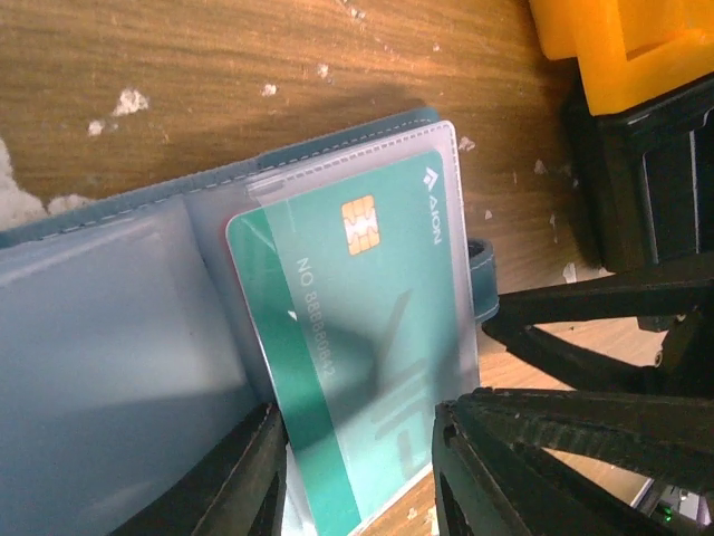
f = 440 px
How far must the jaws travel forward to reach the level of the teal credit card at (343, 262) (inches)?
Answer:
around 0.4 inches
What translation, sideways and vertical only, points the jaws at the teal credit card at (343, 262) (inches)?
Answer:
0.1 inches to the left / 1.4 inches up
